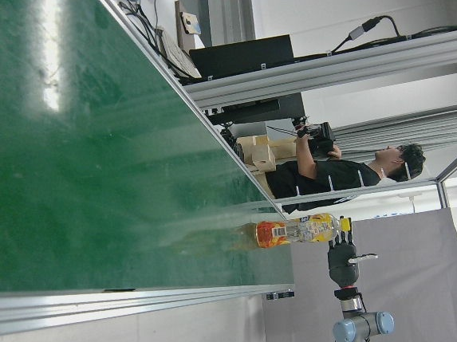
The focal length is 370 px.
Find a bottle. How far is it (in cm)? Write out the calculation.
Pixel: (282, 233)
Edge pixels: (296, 218), (298, 241)
Size in pixels = √((298 − 296)² + (241 − 218)²) = 23 px
Actual size ≈ 6.1 cm
Depth = focal length × actual size ÷ size in pixels = 370 × 6.1 ÷ 23 = 98.1 cm
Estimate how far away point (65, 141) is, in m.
0.246
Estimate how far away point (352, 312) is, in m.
1.324
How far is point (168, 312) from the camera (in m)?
0.811
